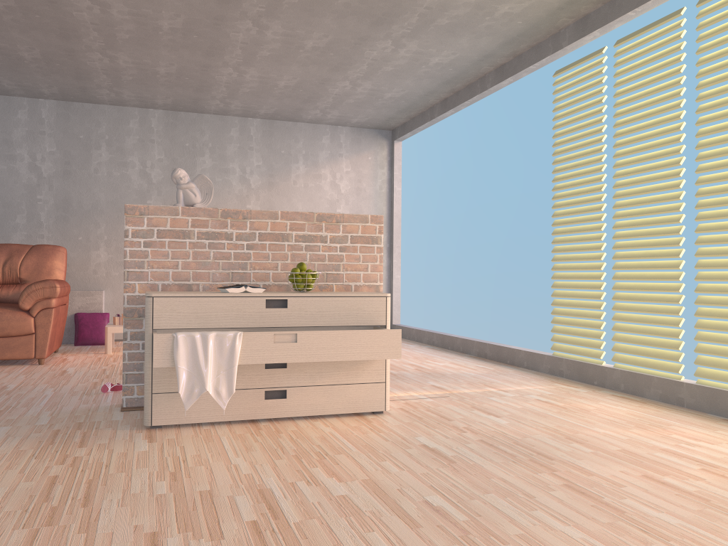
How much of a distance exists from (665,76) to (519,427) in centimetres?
221

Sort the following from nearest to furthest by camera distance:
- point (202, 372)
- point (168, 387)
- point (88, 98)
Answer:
point (202, 372), point (168, 387), point (88, 98)

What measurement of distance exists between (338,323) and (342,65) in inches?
116

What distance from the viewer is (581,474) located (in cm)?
224

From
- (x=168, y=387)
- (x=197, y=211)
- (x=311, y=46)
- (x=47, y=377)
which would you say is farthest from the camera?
(x=311, y=46)

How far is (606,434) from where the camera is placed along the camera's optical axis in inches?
111

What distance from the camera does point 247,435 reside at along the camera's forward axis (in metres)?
2.75

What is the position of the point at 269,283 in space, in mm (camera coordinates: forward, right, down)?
(3455, -520, 56)

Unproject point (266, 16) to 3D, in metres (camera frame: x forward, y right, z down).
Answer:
(4.31, -0.67, -1.75)

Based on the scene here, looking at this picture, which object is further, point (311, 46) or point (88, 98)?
point (88, 98)

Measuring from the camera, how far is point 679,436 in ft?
9.15

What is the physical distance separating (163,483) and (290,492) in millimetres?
440

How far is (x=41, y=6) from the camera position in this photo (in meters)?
4.17

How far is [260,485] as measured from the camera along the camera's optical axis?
6.84 feet

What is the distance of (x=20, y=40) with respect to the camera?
15.7 feet

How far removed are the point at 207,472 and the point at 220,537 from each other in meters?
0.58

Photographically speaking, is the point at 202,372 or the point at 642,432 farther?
the point at 642,432

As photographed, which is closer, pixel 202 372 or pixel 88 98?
pixel 202 372

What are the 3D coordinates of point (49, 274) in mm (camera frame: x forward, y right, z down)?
(5463, -2726, 9)

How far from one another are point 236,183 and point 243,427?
455 centimetres

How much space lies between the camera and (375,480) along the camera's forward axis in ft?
7.04

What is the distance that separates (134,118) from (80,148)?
630 mm

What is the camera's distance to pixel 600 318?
411 cm
